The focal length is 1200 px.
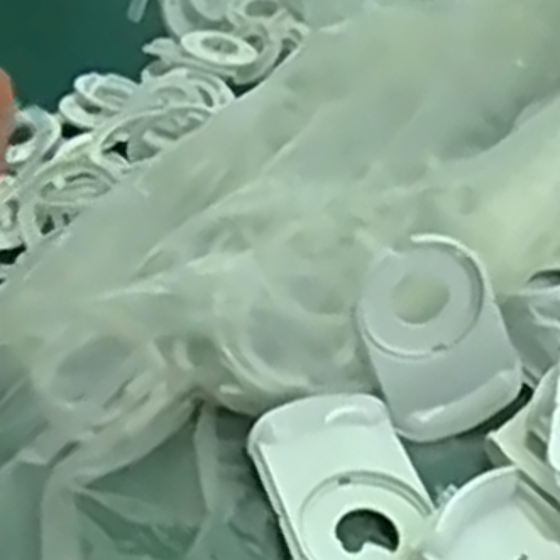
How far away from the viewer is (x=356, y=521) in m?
0.458

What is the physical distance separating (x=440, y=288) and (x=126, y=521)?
151 mm

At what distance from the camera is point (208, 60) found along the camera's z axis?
68.9 cm

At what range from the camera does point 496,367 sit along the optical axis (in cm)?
50.0

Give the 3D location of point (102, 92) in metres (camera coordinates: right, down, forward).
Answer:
(-0.100, -0.106, 0.674)

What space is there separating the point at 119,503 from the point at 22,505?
0.114 feet

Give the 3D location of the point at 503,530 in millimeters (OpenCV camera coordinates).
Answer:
(80, 89, 440)

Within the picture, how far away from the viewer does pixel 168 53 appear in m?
0.705

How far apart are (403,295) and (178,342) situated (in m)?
0.095

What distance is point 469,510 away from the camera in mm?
441

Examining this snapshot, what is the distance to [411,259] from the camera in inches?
18.71

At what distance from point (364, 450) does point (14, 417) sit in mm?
133

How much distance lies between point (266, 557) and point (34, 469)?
0.295ft

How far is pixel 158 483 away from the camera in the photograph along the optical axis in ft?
1.568

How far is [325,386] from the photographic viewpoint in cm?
49.0

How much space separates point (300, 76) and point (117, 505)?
0.224 m

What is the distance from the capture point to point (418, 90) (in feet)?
1.799

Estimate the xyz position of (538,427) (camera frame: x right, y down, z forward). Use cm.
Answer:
(9.9, 5.6, 46.3)
